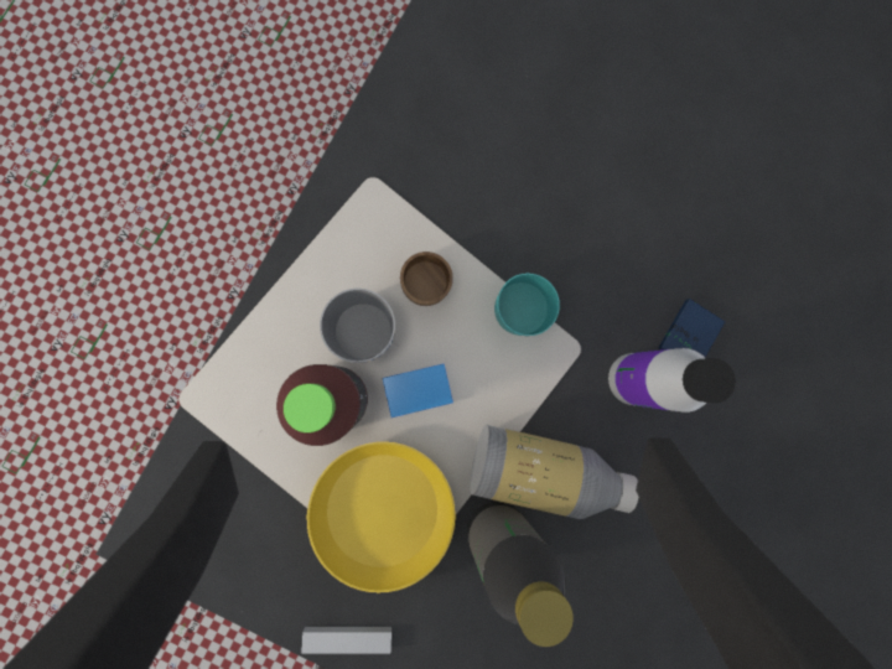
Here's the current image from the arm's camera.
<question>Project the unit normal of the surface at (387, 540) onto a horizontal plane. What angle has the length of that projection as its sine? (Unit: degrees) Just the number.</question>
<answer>0</answer>
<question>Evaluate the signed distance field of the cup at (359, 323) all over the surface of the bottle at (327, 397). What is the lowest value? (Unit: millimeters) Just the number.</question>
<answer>6</answer>
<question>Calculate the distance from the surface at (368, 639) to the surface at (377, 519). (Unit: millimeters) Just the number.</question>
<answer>95</answer>
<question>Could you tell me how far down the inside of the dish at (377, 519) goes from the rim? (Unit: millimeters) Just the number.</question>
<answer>17</answer>
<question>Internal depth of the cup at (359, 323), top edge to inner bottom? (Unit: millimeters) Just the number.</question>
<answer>54</answer>
